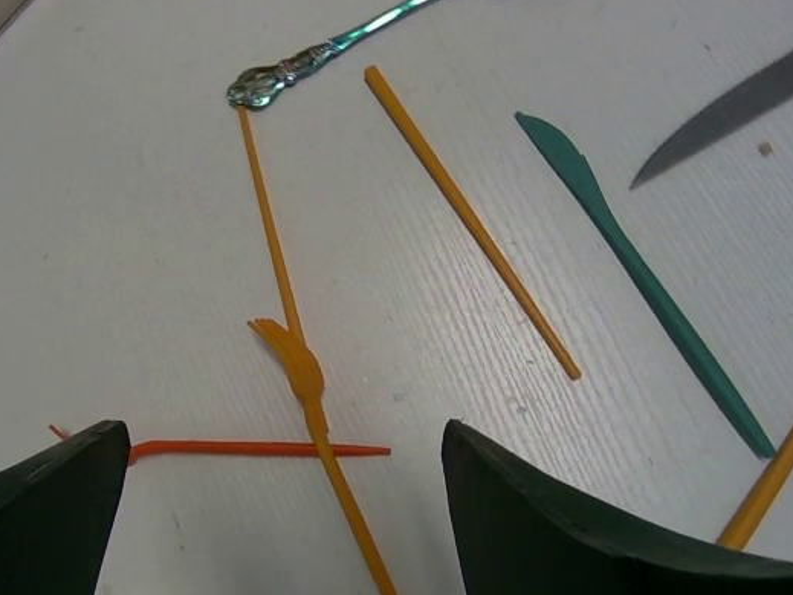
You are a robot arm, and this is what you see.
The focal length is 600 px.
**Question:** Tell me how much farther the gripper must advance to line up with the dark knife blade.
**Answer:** Counting only the direction the gripper points, the dark knife blade is ahead of the jaw tips by 18.5 cm.

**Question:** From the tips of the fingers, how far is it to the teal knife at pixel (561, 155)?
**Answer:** The separation between the fingertips and the teal knife at pixel (561, 155) measures 21.9 cm.

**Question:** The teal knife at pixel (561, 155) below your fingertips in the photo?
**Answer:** No.

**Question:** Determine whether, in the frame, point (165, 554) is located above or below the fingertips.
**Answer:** Point (165, 554) appears below the fingertips in the frame.

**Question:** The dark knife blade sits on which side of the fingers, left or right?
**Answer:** The dark knife blade lies to the gripper's right.

